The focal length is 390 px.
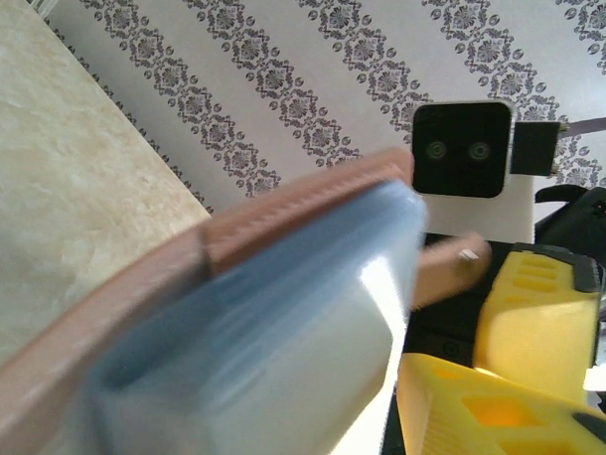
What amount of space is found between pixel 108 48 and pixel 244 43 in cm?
23.9

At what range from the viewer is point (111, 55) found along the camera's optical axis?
2.154ft

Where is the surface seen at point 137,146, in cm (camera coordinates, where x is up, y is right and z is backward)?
(12.0, -24.5, -57.7)

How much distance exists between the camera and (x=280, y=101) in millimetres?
635

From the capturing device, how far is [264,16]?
0.602 meters

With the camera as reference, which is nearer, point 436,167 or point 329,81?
point 436,167

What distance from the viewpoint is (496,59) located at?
22.29 inches

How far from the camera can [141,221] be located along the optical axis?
48.1 cm

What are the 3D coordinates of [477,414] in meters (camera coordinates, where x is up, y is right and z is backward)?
(-0.034, 0.032, -0.071)

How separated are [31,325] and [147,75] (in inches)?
19.39

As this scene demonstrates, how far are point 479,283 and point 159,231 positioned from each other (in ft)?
1.376

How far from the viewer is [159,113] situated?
2.207 feet

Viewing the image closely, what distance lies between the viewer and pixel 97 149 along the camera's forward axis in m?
0.499

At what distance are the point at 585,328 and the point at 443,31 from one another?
57.6 centimetres

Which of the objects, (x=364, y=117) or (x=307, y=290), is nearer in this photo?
(x=307, y=290)

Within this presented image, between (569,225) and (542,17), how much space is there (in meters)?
0.475

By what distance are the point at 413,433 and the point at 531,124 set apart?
139mm

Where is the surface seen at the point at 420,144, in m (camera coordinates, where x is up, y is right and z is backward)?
(0.039, 0.056, -0.184)

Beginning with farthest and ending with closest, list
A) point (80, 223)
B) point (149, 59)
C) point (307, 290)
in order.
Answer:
point (149, 59) > point (80, 223) > point (307, 290)

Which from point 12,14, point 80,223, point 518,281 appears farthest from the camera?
point 12,14

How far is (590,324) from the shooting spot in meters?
0.102

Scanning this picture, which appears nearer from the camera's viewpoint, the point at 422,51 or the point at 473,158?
the point at 473,158

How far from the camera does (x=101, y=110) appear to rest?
0.560 m
